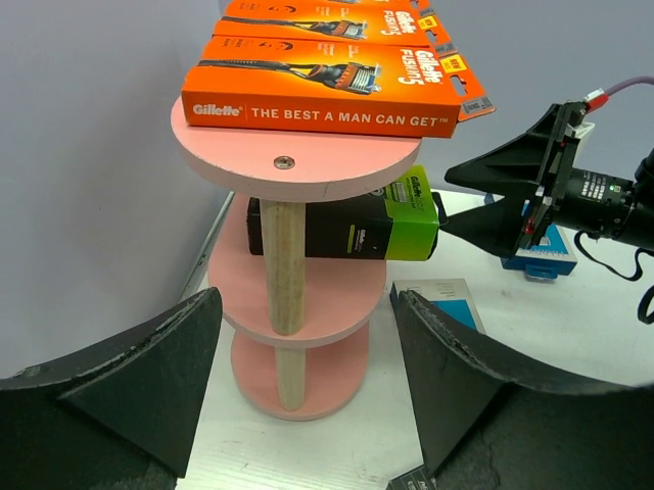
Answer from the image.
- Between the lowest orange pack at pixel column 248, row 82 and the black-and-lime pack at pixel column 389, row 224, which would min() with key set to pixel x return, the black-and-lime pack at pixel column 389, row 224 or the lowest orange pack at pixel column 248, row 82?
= the lowest orange pack
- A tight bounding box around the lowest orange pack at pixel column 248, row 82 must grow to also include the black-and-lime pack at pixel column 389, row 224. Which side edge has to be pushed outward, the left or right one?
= right
